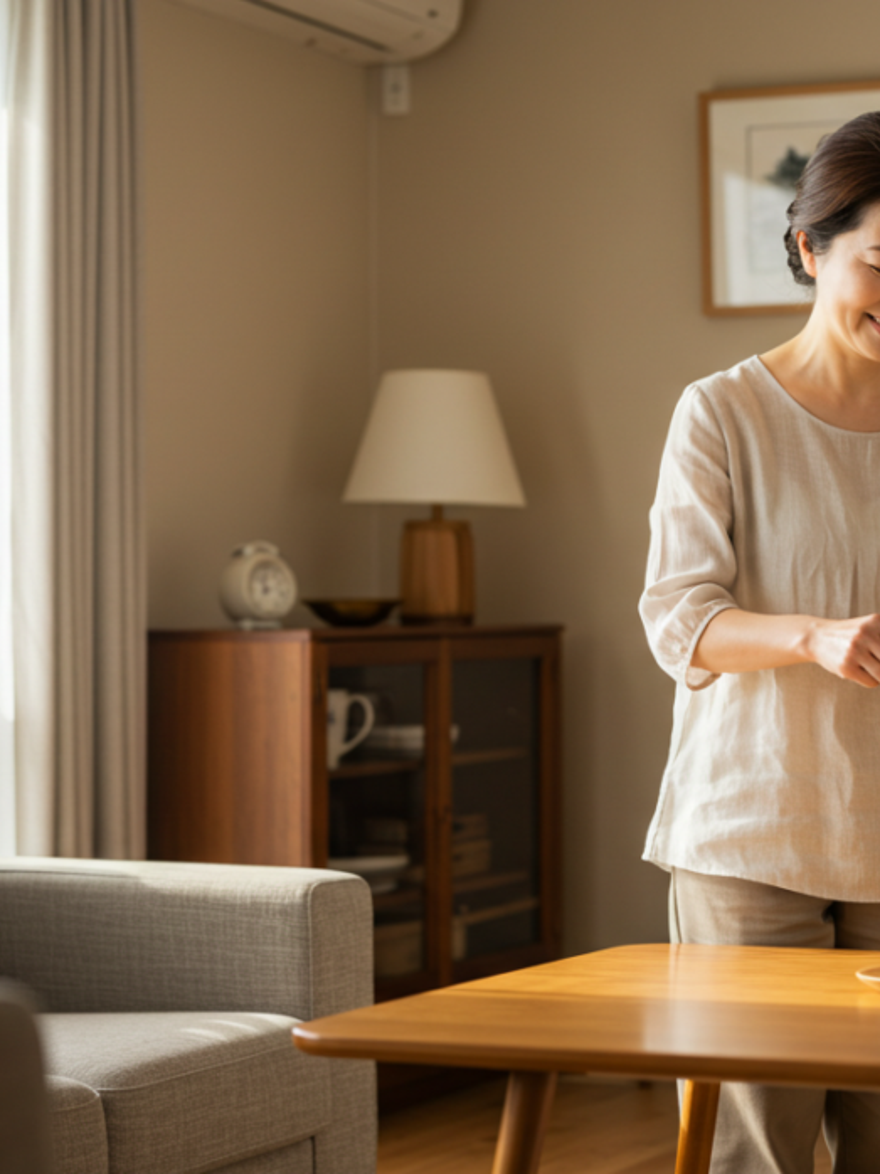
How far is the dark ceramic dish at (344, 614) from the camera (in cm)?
388.3
